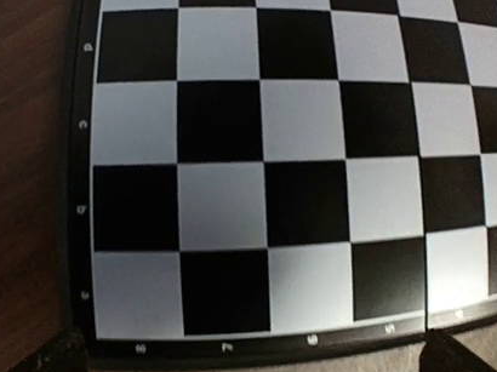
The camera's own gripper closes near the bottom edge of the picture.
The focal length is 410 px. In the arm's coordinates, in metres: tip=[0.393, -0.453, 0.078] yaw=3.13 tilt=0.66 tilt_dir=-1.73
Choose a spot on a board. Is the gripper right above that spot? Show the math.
Board: at (310, 152)
Where the gripper would land: (241, 322)
Error right in the picture ≈ 0.025 m
Error up in the picture ≈ 0.062 m
Picture right, in the arm's axes = (cos(yaw), sin(yaw)) = (cos(3.13), sin(3.13)) = (-1.000, 0.012)
Picture up, in the arm's axes = (-sin(yaw), cos(yaw)) = (-0.012, -1.000)
Move = error right × picture right + error up × picture up = 0.025 × (-1.000, 0.012) + 0.062 × (-0.012, -1.000) = (-0.026, -0.062) m
Target = tip + move = (0.393, -0.453) + (-0.026, -0.062) = (0.367, -0.515) m
Length of the move = √((-0.026)² + (-0.062)²) = 0.067 m
Lined up (within 0.02 m)? 0.067 ≥ 0.02, so no
